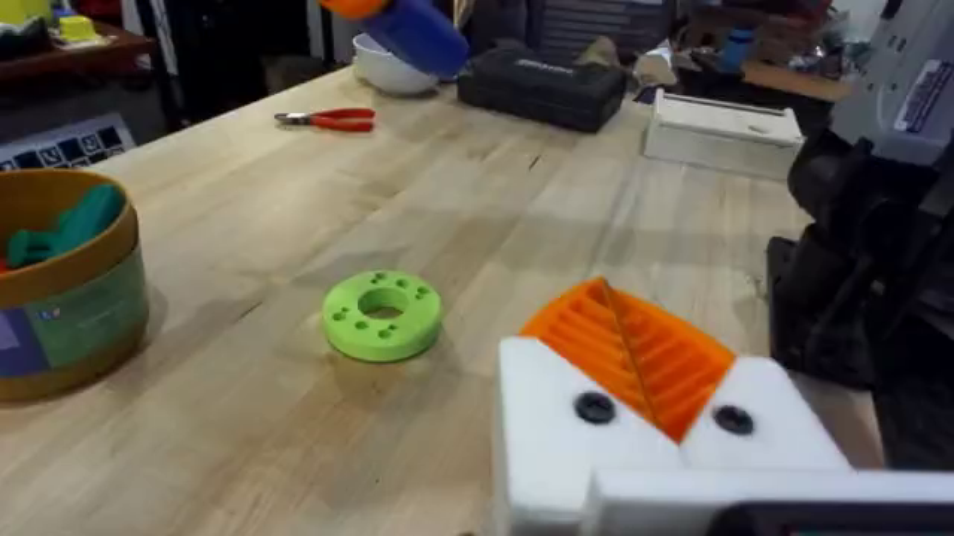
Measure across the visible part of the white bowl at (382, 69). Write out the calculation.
Physical span ≈ 11.6 cm
Opposite edges: (354, 50), (422, 92)
Apparent span = √((422 − 354)² + (92 − 50)²) = 80 px
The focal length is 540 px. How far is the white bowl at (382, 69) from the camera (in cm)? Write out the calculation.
Depth = focal length × physical span / apparent span = 540 × 11.6 / 80 = 78.3 cm
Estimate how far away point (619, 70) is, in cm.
86.4
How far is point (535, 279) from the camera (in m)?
0.48
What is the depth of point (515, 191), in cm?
61.9
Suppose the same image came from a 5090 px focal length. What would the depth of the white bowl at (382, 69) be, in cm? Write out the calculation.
Depth = focal length × physical span / apparent span = 5090 × 11.6 / 80 = 738.0 cm
